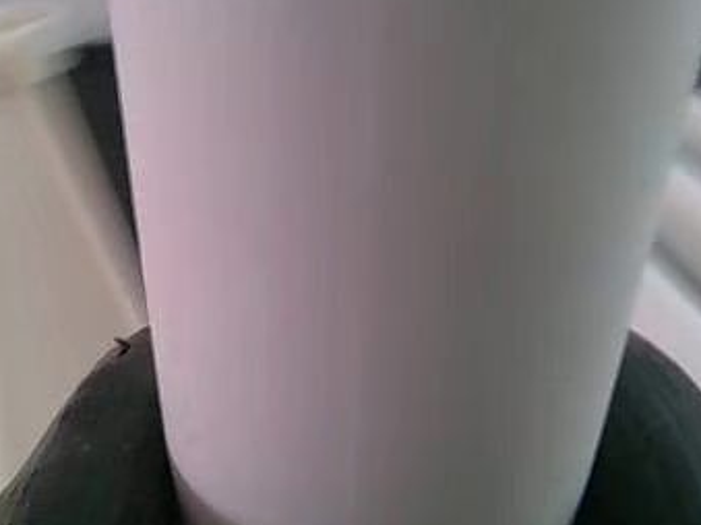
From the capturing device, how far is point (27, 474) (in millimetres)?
62

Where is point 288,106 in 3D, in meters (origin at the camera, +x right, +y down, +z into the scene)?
(-0.004, -0.010, 0.052)

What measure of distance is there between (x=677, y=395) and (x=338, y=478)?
0.029 metres

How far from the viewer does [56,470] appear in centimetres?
6.1

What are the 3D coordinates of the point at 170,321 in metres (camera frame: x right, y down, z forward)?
(-0.013, 0.004, 0.058)

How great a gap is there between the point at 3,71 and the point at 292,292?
47.6 cm

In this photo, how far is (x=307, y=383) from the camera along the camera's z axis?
0.055 m

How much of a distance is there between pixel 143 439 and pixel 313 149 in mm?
28

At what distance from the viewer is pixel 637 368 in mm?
70

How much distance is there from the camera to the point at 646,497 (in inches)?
2.46

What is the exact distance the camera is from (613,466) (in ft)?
0.213

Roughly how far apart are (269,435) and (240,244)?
0.53 inches

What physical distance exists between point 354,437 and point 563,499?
1.8cm

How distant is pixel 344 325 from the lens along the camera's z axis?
5.4cm

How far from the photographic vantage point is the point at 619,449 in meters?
0.065

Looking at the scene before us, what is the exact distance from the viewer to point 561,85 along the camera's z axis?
55 mm

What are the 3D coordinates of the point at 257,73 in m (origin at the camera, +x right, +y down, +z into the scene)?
(-0.006, -0.012, 0.052)
